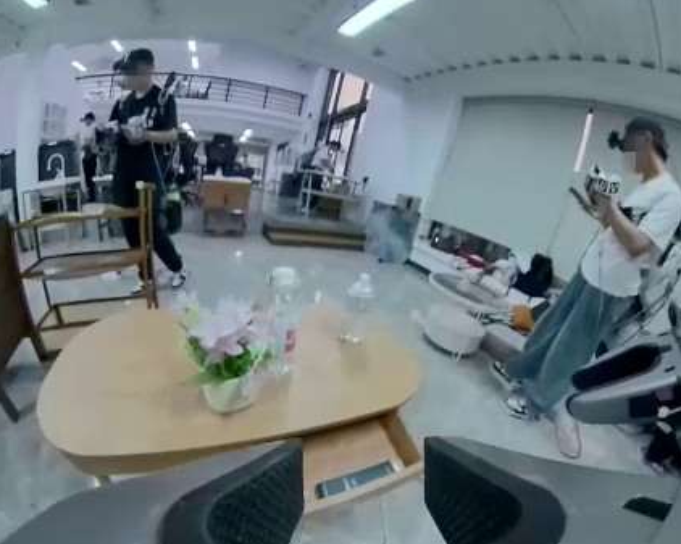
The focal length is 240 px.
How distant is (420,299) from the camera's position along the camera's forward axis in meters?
2.287

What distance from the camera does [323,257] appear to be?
2.836 m

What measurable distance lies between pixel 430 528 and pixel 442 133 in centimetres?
362.9

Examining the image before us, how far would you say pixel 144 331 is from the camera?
55.3 cm

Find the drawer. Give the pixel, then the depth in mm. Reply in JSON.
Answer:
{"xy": [357, 467], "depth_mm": 420}

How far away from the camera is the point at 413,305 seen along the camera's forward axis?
6.948 feet

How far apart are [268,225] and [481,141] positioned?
2762mm

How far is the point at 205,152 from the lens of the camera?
3.057 metres

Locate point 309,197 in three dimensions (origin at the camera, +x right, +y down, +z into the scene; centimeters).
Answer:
(-47.7, -113.2, 373.3)

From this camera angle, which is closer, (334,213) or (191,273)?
(191,273)

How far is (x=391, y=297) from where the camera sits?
2157 mm

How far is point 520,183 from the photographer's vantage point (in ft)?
7.239

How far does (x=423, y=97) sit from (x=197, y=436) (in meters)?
4.043

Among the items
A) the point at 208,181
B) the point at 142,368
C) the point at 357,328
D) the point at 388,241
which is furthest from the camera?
the point at 388,241

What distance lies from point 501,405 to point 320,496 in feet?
4.053

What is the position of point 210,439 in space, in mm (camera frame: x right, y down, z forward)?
(-231, 278, 333)

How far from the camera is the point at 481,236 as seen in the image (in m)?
2.610

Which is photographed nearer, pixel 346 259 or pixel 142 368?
pixel 142 368
